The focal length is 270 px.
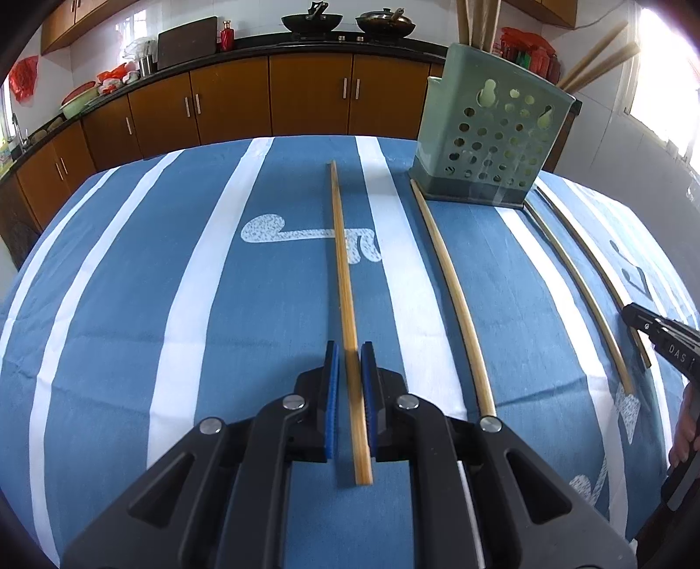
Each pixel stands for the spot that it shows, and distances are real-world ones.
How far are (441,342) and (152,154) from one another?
5.368 ft

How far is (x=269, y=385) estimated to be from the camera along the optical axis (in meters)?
0.120

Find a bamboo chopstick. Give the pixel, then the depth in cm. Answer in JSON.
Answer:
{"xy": [341, 262], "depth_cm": 17.1}

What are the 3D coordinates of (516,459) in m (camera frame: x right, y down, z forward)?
(0.044, 0.045, 0.049)

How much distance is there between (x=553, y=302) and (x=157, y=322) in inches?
11.01

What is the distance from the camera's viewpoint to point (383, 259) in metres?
0.178

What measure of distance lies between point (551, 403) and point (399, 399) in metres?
0.119

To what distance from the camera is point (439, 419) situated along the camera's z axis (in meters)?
0.067

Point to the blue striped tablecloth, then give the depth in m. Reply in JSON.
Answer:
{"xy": [153, 285], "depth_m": 0.150}

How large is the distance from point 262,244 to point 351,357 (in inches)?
4.05

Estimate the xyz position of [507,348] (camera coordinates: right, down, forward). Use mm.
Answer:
(96, 38, 140)

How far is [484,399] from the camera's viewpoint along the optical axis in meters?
0.117

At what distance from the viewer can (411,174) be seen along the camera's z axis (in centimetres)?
25.5

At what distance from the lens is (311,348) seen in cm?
13.5

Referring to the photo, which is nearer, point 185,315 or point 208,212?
point 185,315

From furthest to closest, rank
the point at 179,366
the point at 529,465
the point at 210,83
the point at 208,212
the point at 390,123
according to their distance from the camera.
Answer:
the point at 390,123, the point at 210,83, the point at 208,212, the point at 179,366, the point at 529,465

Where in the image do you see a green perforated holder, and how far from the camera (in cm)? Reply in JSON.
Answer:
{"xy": [494, 131], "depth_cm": 17.6}

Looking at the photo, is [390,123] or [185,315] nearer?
[185,315]

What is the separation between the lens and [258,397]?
0.116m

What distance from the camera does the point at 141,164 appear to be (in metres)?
0.269
